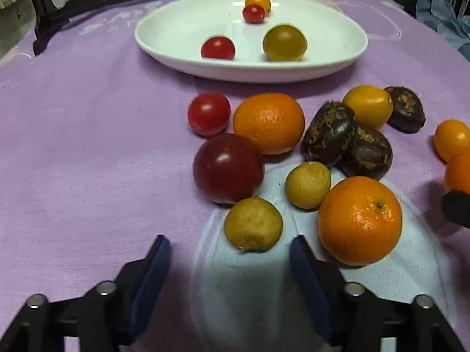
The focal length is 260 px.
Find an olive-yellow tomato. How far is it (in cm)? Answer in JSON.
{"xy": [284, 42], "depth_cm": 19.8}
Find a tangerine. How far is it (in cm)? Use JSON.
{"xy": [360, 220], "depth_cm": 10.1}
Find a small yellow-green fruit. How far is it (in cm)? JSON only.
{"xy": [253, 225], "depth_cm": 11.5}
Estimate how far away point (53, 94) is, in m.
0.22
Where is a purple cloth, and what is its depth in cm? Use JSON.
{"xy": [64, 160], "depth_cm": 16.5}
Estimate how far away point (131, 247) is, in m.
0.13
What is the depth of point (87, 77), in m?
0.23
